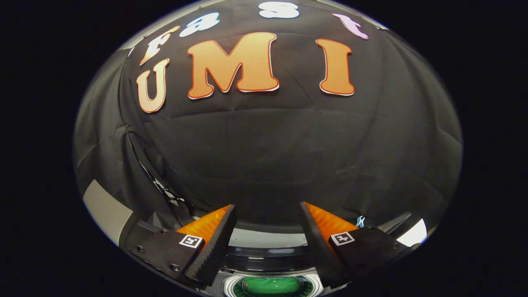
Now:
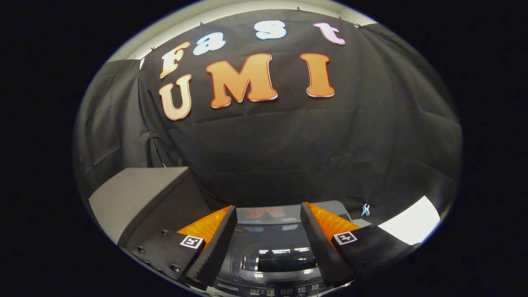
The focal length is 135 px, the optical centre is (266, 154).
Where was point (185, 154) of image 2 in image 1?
[163, 153]
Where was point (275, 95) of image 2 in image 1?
[276, 86]
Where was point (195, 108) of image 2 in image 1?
[170, 98]
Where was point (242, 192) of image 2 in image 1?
[226, 201]
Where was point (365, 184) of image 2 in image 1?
[366, 198]
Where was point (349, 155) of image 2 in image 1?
[356, 168]
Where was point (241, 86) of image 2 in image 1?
[230, 70]
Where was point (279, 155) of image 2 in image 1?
[272, 165]
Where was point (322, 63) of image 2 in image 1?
[342, 53]
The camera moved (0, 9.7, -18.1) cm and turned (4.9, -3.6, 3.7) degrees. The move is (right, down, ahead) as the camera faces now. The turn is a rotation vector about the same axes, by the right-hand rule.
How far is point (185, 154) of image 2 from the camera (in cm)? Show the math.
In image 1: (163, 153)
Lens distortion: too large to triangulate
Depth by eye ~ 88.6 cm
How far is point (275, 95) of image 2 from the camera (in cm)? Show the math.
In image 1: (276, 86)
Lens distortion: too large to triangulate
Depth by eye ~ 65.2 cm
